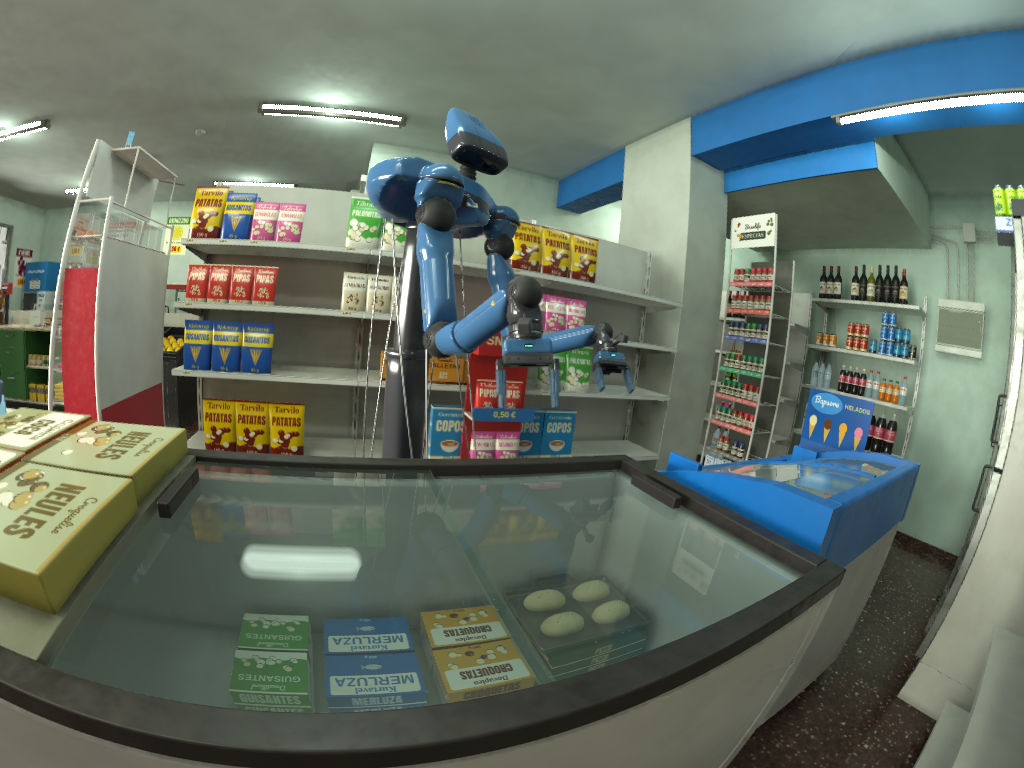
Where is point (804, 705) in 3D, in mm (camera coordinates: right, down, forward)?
(1107, 1217, 948)

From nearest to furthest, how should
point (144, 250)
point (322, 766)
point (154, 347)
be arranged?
point (322, 766), point (144, 250), point (154, 347)

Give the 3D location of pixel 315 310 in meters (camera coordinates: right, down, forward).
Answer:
(-0.842, -0.315, 1.623)

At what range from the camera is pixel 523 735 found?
0.27m

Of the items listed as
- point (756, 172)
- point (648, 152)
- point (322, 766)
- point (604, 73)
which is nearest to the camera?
point (322, 766)

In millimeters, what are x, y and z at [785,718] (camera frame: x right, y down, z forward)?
(988, 1208, 912)

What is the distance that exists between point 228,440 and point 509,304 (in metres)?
1.54

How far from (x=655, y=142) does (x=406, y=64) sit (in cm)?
188.9

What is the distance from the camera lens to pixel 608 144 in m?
3.05

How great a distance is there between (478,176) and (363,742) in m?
4.32

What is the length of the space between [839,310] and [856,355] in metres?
0.54

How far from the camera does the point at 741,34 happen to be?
1.32 m

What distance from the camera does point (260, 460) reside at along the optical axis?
2.435 feet

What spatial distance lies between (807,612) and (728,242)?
4.71 meters

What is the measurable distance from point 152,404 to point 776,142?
12.513ft

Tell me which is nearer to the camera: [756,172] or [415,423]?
[415,423]

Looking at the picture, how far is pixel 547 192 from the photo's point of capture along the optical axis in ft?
13.53

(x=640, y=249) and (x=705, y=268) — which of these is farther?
(x=640, y=249)

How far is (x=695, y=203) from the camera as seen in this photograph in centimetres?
241.5

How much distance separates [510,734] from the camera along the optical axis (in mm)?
260

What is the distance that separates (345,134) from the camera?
3158 mm

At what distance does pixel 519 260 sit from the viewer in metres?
1.94

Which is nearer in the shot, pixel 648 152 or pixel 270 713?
pixel 270 713
